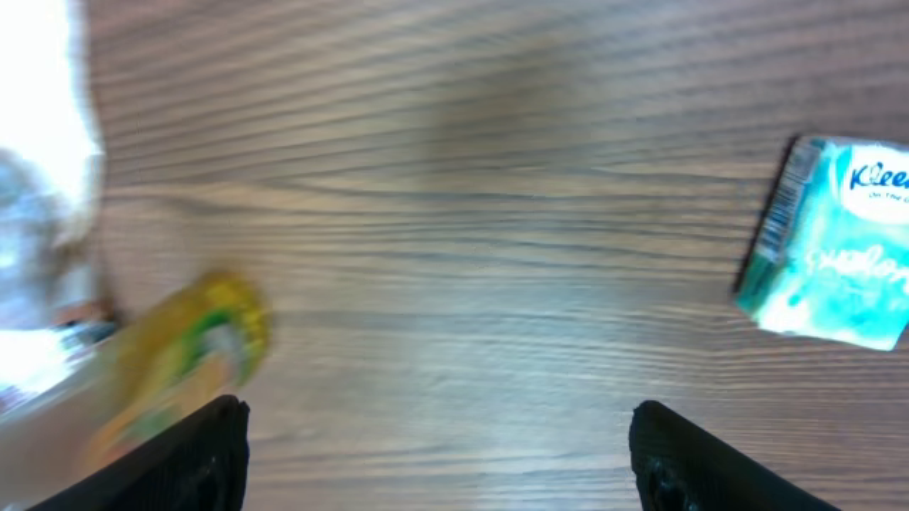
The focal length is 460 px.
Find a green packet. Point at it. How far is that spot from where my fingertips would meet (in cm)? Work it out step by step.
Where the fingertips would meet: pixel (449, 422), depth ≈ 9.5 cm
Green packet: pixel (825, 277), depth ≈ 15.7 cm
Forward = object depth - fingertip depth = 15.7 - 9.5 = 6.2 cm
Right of the fingertips ≈ 13.0 cm
Down from the fingertips ≈ -2.7 cm
Distance = √(forward² + right² + down²) = √(6.2² + 13.0² + (-2.7)²) = 14.7 cm
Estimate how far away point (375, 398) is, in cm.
24.4
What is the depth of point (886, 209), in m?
0.146
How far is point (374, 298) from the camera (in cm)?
21.5
